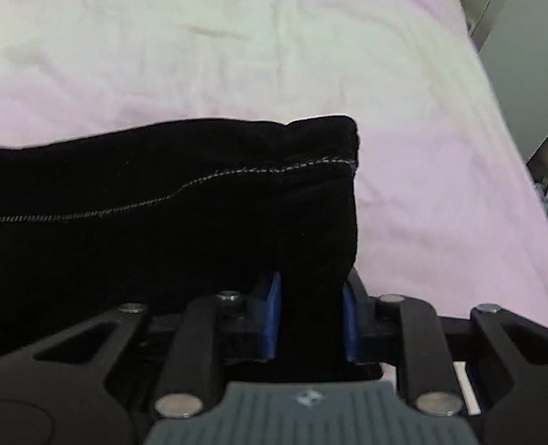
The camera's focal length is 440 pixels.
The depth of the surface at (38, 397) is six centimetres.
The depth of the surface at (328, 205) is twelve centimetres.
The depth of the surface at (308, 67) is thirty-seven centimetres.
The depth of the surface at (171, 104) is thirty centimetres.
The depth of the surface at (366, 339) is nine centimetres.
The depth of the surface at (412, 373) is seven centimetres.
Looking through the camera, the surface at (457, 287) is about twenty-eight centimetres away.
